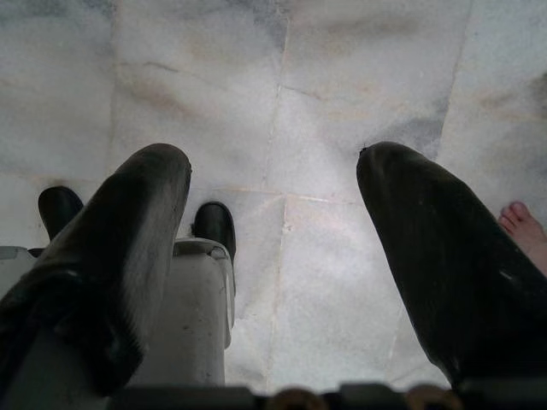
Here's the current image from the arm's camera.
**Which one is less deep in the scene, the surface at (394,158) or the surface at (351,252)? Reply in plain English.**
The nearer to the camera, of the surface at (394,158) and the surface at (351,252), is the surface at (394,158).

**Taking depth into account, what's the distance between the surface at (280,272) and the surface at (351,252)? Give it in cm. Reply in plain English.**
distance from the surface at (280,272) to the surface at (351,252) is roughly 13.9cm

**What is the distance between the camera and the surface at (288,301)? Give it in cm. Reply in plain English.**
Looking through the camera, the surface at (288,301) is about 65.1cm away.

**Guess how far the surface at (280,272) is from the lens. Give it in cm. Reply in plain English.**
The distance from the camera to the surface at (280,272) is 64.3cm.

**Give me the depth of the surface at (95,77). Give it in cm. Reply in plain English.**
In this image, the depth of the surface at (95,77) is roughly 57.9cm.

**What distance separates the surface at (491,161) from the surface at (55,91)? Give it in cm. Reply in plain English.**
The distance from the surface at (491,161) to the surface at (55,91) is 79.7cm.

